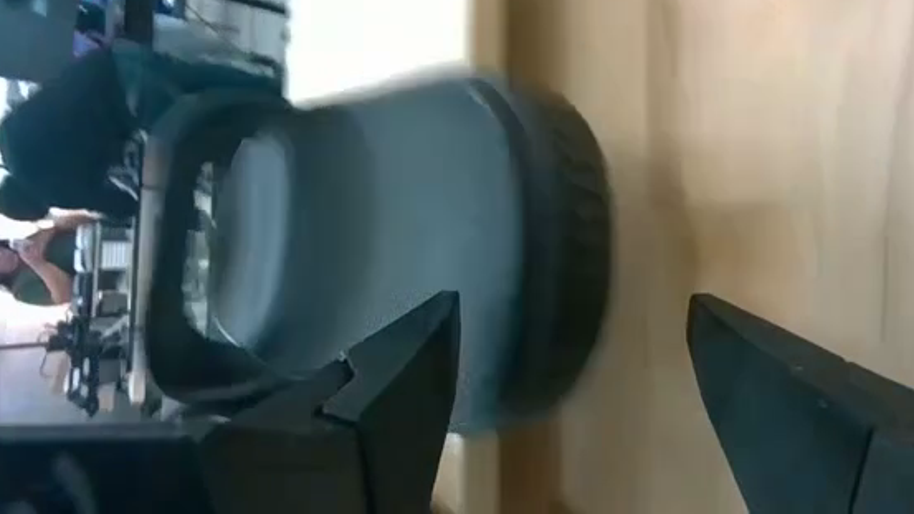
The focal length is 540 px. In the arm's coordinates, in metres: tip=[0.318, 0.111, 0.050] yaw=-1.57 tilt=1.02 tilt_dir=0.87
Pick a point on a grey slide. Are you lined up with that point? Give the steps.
Grey slide: pixel (409, 233)
Where the gripper would land if it went straight down: (576, 315)
Gap right in the picture ≈ -0.039 m
Gap up in the picture ≈ 0.021 m
Picture right, in the arm's axes = (cos(yaw), sin(yaw)) = (cos(-1.57), sin(-1.57)) = (0.001, -1.000)
Picture up, in the arm's axes = (-sin(yaw), cos(yaw)) = (1.000, 0.001)
Move = gap right × picture right + gap up × picture up = -0.039 × (0.001, -1.000) + 0.021 × (1.000, 0.001) = (0.021, 0.039) m
Target = tip + move = (0.318, 0.111) + (0.021, 0.039) = (0.339, 0.150) m
Distance to move = √(0.021² + 0.039²) = 0.044 m
Lined up (within 0.02 m)? 0.044 ≥ 0.02, so no
